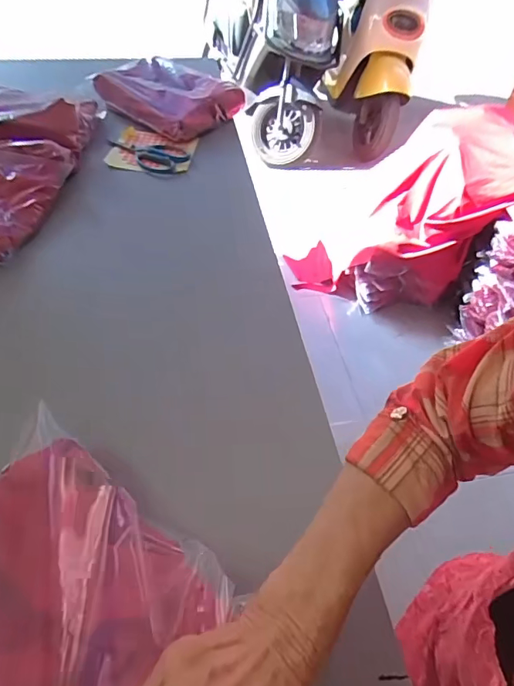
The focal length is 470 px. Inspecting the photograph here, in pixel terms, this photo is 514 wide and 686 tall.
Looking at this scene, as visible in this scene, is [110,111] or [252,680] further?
[110,111]

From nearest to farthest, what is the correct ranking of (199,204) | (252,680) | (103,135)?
(252,680) < (199,204) < (103,135)

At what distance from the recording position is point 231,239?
0.824m

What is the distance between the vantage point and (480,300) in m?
1.516

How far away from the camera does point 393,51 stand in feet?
7.727

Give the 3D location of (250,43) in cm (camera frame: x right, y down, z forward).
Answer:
(-3.3, -150.0, 233.4)

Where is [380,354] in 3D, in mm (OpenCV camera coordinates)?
(476, 46, 1787)

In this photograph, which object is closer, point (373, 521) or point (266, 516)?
point (373, 521)

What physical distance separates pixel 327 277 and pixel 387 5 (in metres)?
1.610

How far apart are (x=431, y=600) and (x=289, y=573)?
0.662 m

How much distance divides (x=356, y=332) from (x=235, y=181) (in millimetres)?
975

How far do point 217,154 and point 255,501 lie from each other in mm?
716

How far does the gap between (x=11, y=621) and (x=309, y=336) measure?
1.513 meters

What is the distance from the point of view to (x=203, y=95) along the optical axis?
0.978 metres

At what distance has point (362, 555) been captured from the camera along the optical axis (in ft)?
0.919

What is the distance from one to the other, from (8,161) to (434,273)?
4.334ft

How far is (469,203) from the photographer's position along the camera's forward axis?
57.85 inches

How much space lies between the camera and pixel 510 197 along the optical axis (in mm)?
1426

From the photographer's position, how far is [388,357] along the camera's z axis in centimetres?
178.4

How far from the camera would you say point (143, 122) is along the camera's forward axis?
961 mm

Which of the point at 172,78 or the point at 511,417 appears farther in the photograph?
the point at 172,78

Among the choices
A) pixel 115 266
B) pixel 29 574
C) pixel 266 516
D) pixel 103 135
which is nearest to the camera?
pixel 29 574

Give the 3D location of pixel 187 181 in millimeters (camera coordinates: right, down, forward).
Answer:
(-129, -299, 862)
